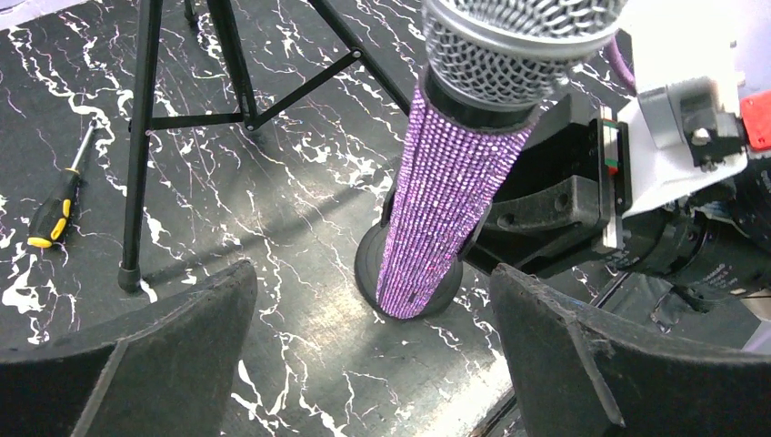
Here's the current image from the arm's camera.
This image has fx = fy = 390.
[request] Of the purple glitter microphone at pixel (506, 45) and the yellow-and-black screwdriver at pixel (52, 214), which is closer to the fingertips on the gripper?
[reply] purple glitter microphone
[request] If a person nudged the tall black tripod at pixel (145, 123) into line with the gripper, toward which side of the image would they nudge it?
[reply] right
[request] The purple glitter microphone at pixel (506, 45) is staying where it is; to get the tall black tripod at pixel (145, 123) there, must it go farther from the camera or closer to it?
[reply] closer
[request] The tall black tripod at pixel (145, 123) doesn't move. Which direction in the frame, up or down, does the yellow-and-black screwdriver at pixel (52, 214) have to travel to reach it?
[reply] up
